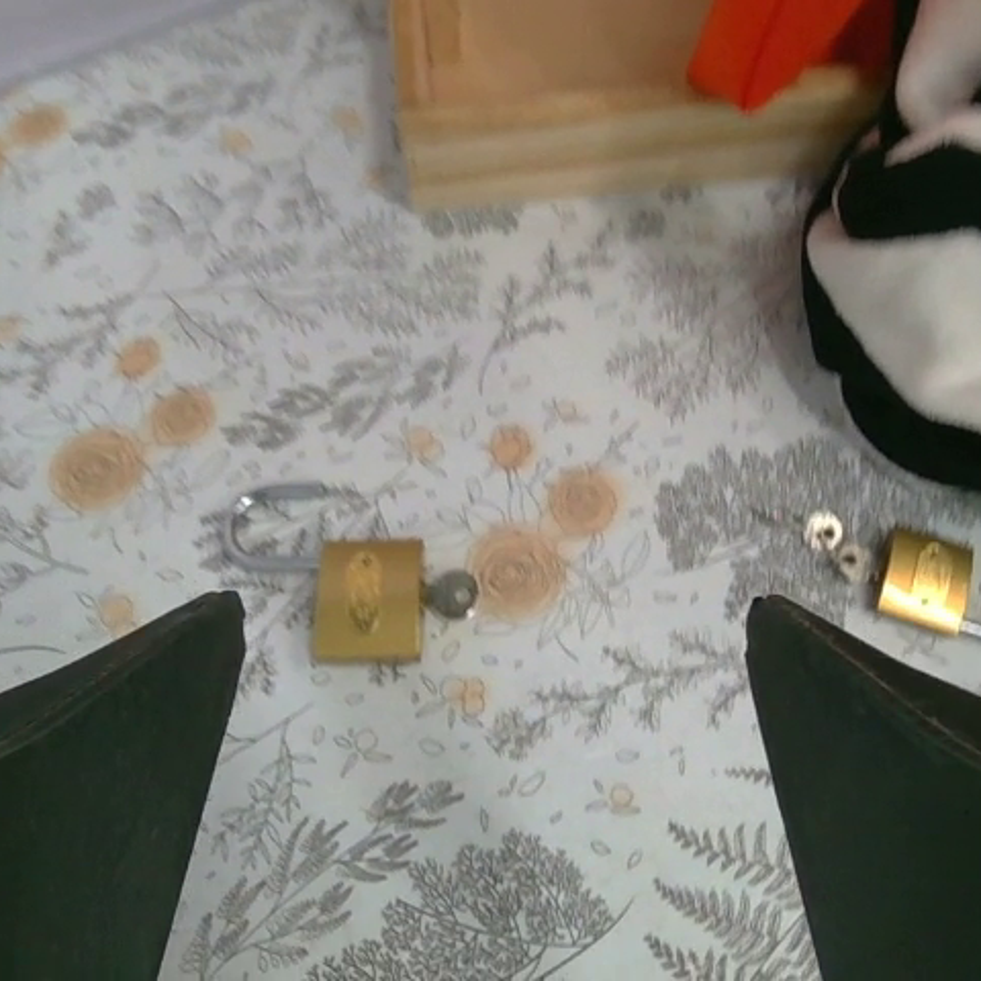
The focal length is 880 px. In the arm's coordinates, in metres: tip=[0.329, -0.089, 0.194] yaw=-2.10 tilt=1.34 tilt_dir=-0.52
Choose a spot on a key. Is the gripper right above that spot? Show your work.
Key: at (450, 593)
Where the gripper would land: (518, 784)
Gap right in the picture ≈ -0.026 m
Gap up in the picture ≈ 0.070 m
Picture right, in the arm's axes = (cos(yaw), sin(yaw)) = (cos(-2.10), sin(-2.10)) = (-0.505, -0.863)
Picture up, in the arm's axes = (-sin(yaw), cos(yaw)) = (0.863, -0.505)
Move = gap right × picture right + gap up × picture up = -0.026 × (-0.505, -0.863) + 0.070 × (0.863, -0.505) = (0.074, -0.013) m
Goal = tip + move = (0.329, -0.089) + (0.074, -0.013) = (0.403, -0.102) m
Length of the move = √(0.074² + (-0.013)²) = 0.075 m
Lined up (within 0.02 m)? 0.075 ≥ 0.02, so no
